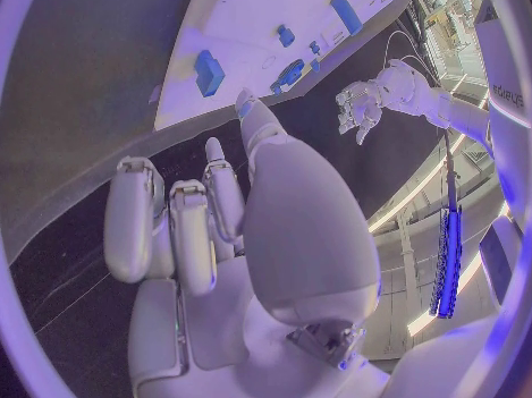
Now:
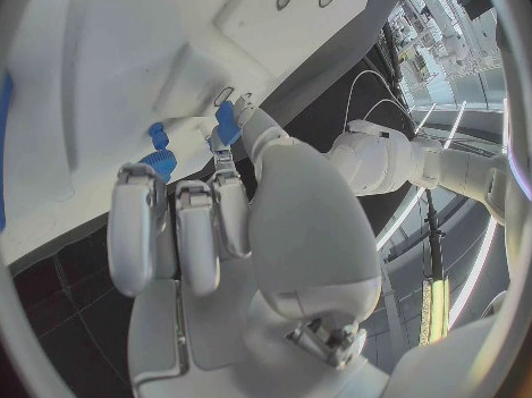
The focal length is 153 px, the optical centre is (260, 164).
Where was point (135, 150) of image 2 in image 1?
[300, 49]
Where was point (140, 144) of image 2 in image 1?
[303, 46]
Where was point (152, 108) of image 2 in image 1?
[321, 30]
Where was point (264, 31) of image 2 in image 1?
[362, 10]
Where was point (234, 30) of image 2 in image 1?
[357, 9]
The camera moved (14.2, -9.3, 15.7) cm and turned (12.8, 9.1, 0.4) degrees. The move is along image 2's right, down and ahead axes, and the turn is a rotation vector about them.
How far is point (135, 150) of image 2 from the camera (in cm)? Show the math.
Same point in image 1: (300, 49)
Lens distortion: too large to triangulate
Estimated depth ≈ 11.2 cm
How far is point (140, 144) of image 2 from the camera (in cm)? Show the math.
Same point in image 1: (303, 46)
Lens distortion: too large to triangulate
Estimated depth ≈ 11.2 cm
